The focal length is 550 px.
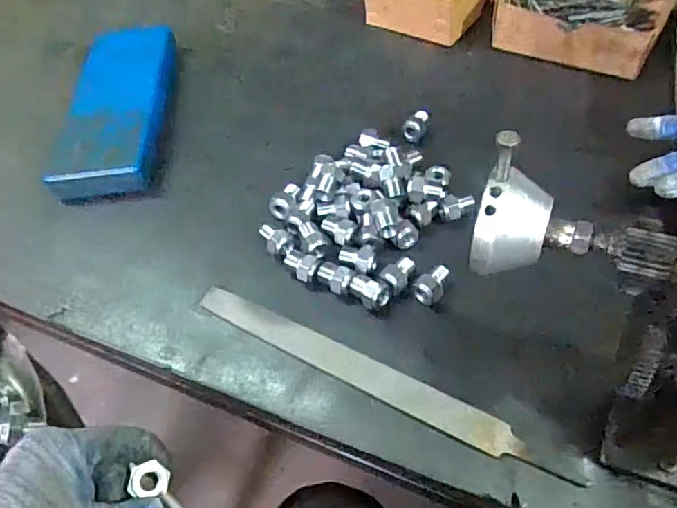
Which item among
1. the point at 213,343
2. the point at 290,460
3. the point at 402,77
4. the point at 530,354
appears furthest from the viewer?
the point at 290,460

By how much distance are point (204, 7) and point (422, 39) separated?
0.954 ft

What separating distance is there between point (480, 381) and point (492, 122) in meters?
0.292

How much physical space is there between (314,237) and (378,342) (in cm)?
10.3

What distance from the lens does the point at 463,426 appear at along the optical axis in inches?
14.37

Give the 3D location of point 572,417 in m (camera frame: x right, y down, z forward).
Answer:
(0.156, 0.109, 0.362)

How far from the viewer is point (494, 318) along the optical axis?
40.3cm

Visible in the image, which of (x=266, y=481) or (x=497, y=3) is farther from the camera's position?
(x=266, y=481)

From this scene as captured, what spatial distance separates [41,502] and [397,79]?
0.498m

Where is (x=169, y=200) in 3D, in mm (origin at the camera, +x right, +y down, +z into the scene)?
(-157, -50, 521)

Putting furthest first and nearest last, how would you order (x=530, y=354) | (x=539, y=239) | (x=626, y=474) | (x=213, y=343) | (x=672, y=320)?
(x=213, y=343) > (x=530, y=354) > (x=626, y=474) > (x=672, y=320) > (x=539, y=239)

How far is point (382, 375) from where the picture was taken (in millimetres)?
394

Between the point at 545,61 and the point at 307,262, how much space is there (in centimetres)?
35.9

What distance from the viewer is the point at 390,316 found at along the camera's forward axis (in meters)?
0.428

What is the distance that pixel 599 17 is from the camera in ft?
1.899

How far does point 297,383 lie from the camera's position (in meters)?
0.406

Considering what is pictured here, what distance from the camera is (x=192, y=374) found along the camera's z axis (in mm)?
420

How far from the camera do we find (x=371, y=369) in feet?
1.308

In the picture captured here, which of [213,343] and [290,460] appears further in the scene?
[290,460]

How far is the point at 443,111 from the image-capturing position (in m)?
0.570

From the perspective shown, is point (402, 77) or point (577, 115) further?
point (402, 77)

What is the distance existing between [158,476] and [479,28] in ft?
1.835

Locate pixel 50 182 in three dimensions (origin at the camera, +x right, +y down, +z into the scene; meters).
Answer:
(-0.263, -0.065, 0.519)
